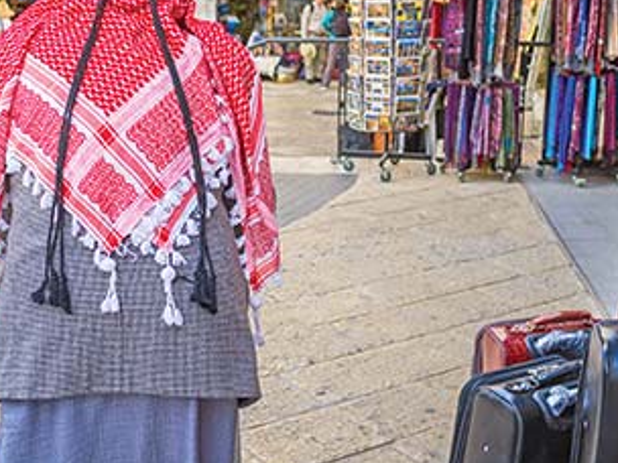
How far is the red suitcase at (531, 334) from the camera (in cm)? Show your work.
Edge pixels: (473, 344), (596, 321)
True size: about 32.2 cm
Size in pixels = sqrt((596 - 473)^2 + (344 - 321)^2) = 125 px
Focal length: about 1070 px
Distance from the camera = focal length * true size / size in pixels = 1070 * 32.2 / 125 = 275.6 cm
